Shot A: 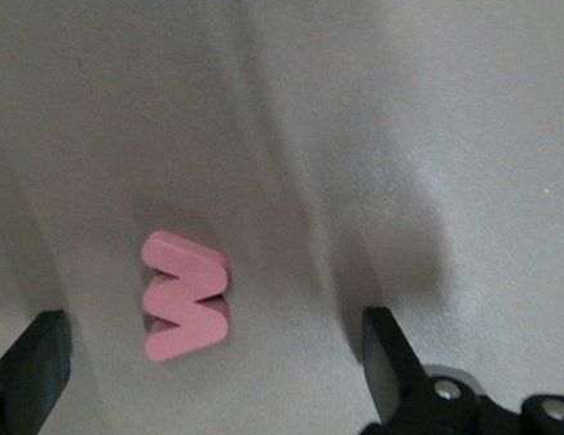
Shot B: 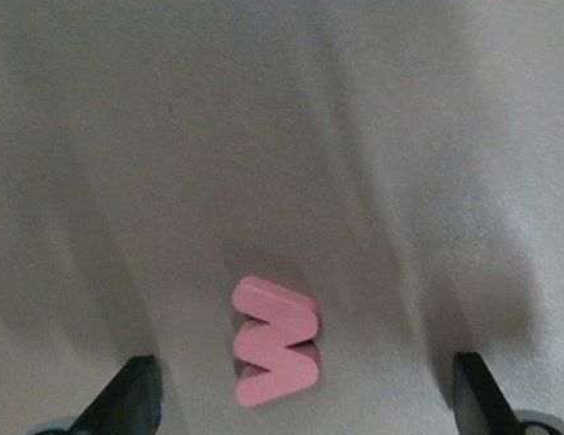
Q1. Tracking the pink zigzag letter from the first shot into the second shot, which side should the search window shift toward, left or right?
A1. right

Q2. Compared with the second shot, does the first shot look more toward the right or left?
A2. right

